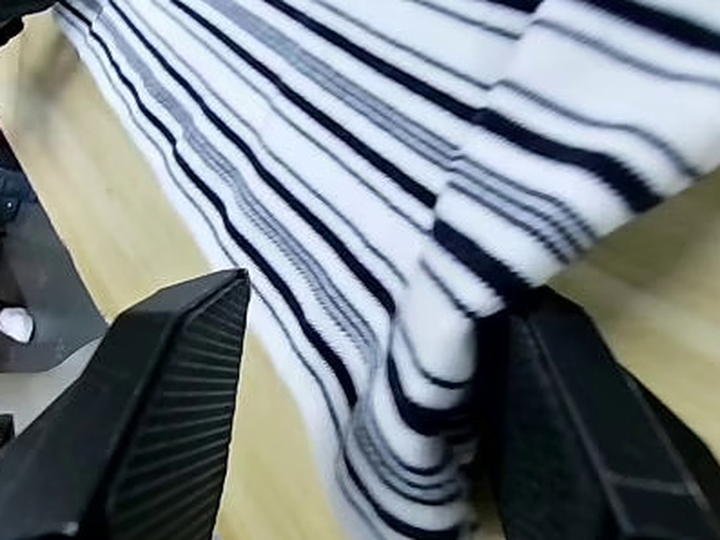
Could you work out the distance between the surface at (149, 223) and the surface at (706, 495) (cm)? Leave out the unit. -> 18.8
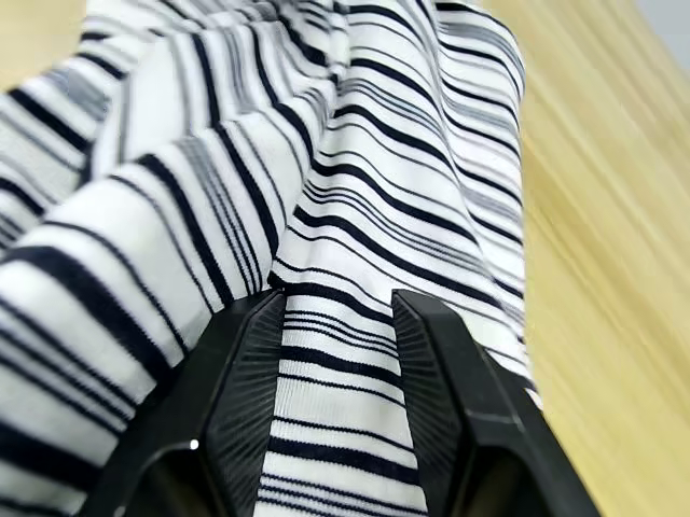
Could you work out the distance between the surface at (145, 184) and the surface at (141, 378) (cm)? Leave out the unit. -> 4.1
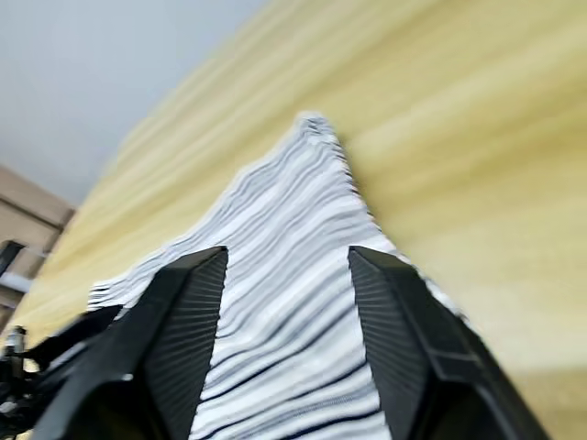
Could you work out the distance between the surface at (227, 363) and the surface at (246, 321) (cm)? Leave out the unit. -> 2.8
